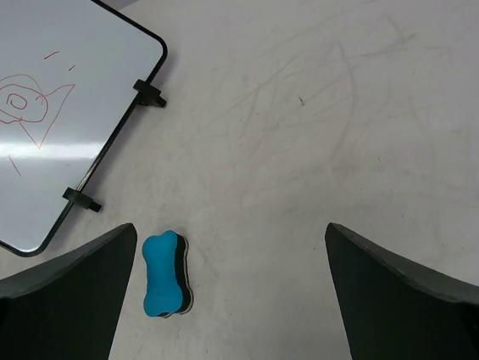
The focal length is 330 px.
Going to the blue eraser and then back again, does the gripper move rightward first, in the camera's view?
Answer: no
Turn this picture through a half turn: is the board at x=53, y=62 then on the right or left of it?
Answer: right
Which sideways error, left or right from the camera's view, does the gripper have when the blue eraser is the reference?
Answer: right
